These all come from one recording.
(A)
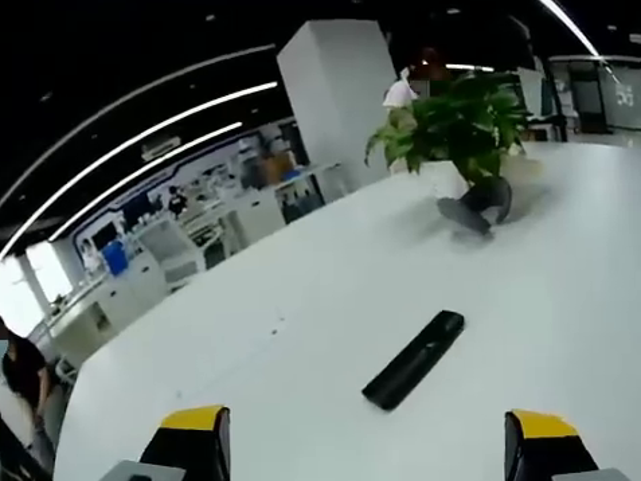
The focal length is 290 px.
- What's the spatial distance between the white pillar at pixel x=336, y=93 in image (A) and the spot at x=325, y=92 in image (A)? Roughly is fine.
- ~130 mm
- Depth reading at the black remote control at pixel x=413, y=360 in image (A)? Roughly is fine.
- ~272 mm
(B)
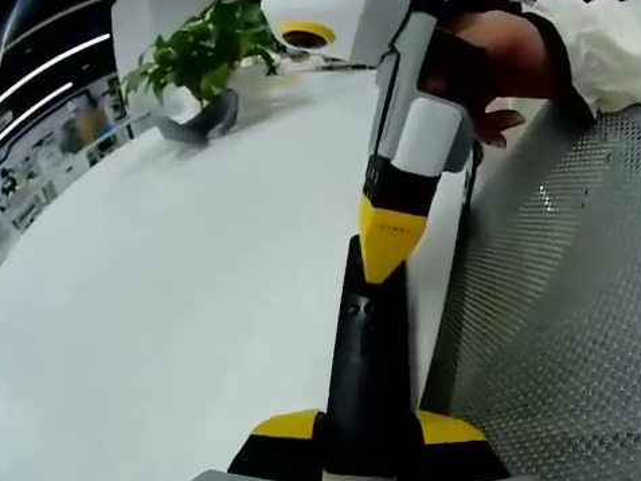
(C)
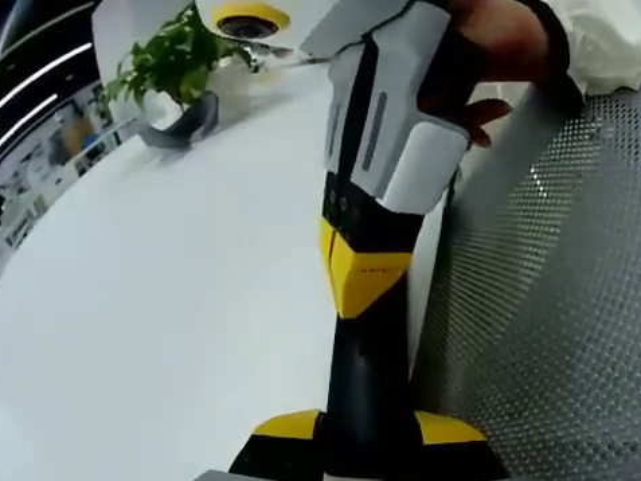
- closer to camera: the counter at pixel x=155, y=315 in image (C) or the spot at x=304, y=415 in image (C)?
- the spot at x=304, y=415 in image (C)
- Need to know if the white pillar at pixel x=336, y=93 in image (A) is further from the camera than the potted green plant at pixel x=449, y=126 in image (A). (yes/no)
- yes
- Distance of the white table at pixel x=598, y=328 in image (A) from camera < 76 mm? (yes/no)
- no
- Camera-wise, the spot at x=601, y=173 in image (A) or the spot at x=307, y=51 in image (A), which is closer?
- the spot at x=601, y=173 in image (A)
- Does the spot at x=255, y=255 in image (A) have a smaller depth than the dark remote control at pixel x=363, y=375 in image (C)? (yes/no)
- no
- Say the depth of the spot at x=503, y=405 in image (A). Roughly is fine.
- ~182 mm
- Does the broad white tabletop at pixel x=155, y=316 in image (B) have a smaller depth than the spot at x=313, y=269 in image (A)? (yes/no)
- yes
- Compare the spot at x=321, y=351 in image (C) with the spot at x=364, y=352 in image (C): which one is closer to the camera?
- the spot at x=364, y=352 in image (C)
